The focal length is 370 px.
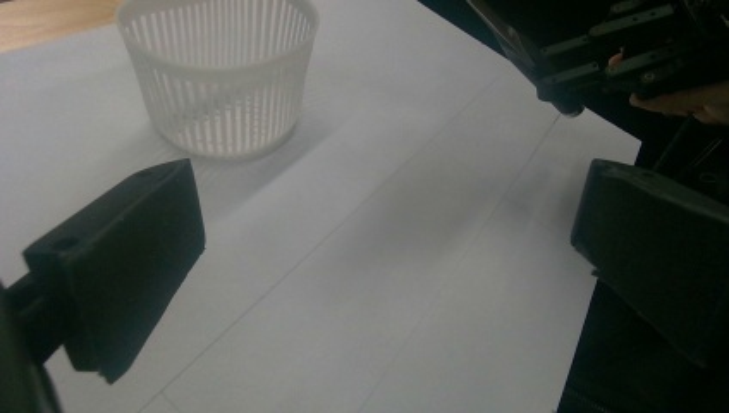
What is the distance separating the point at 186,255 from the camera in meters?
0.080

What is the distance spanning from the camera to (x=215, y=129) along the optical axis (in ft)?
0.853

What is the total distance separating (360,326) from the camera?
253 millimetres

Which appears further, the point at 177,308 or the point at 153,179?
the point at 177,308

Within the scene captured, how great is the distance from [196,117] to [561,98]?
0.268 meters

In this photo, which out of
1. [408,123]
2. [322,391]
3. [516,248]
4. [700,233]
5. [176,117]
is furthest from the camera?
[408,123]

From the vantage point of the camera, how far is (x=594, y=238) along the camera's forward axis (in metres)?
0.082

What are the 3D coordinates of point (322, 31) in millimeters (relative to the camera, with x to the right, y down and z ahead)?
(-50, -208, 443)

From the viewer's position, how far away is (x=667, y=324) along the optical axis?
67 millimetres

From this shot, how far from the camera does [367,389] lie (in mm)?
231

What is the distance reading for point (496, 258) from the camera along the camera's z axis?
318 mm

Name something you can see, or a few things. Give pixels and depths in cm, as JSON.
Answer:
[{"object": "basket", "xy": [219, 78], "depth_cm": 22.8}]

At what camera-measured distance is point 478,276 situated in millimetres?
303

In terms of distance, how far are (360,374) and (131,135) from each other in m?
0.250

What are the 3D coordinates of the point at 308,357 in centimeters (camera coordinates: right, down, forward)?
(-3.5, 9.4, 23.3)

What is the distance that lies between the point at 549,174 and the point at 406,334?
25.6 cm

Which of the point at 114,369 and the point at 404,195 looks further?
the point at 404,195

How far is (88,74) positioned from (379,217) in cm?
27.4
